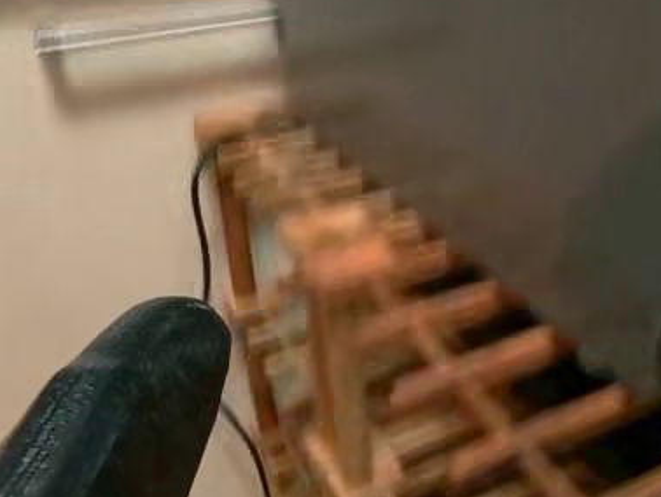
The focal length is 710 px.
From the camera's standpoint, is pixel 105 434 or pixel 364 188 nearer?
pixel 105 434

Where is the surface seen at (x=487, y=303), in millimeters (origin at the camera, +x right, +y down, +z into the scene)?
(81, 28, 357)

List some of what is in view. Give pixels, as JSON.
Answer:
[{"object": "slatted wooden rack", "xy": [406, 438]}]

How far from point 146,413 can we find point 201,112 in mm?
543

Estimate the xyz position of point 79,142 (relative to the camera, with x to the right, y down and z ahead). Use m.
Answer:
(-0.195, -0.082, 0.572)

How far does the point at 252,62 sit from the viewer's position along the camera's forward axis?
0.588 meters

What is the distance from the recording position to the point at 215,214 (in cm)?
63.4

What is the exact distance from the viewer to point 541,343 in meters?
0.326

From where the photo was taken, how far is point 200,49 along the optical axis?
1.879 feet

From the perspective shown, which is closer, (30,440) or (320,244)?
(30,440)

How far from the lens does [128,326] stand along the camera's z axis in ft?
0.286

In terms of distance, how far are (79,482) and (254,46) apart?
554 mm

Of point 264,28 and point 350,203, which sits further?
point 264,28

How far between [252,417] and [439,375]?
478 millimetres

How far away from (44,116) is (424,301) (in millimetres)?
346

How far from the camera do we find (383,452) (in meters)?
0.456

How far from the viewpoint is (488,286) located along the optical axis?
1.197ft

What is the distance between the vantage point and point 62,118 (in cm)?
56.0
